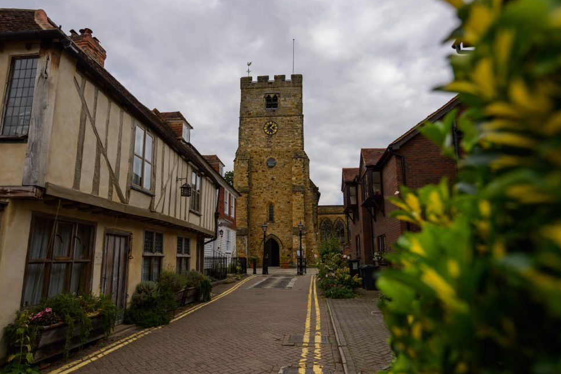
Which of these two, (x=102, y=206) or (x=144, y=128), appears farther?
(x=144, y=128)

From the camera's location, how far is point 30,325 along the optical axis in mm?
5945

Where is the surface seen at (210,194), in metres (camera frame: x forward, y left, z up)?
(17.06, 3.37, -0.37)

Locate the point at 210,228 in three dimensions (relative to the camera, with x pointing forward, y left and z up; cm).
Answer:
(1685, 330, -197)

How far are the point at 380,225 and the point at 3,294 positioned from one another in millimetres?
13675

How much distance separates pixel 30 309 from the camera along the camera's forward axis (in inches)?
248

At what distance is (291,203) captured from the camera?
34917mm

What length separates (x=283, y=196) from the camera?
35.2 metres

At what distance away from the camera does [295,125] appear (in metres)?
36.3

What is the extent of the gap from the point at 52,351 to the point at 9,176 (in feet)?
10.1

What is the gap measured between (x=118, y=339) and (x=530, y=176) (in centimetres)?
888

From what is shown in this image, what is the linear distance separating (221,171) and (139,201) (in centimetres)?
1672

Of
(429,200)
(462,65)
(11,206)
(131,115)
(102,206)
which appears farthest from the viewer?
(131,115)

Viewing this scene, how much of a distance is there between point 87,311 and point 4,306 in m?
1.48

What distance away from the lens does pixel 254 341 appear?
7.45 m

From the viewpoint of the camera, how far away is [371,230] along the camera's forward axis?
18252 millimetres

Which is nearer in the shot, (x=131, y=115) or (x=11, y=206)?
(x=11, y=206)

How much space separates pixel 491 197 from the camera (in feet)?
2.86

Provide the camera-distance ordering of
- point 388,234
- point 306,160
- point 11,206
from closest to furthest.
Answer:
point 11,206, point 388,234, point 306,160

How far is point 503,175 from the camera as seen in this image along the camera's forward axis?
89 cm

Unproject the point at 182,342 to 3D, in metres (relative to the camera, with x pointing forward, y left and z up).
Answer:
(7.44, 2.03, -3.26)

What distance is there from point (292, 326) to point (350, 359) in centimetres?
291
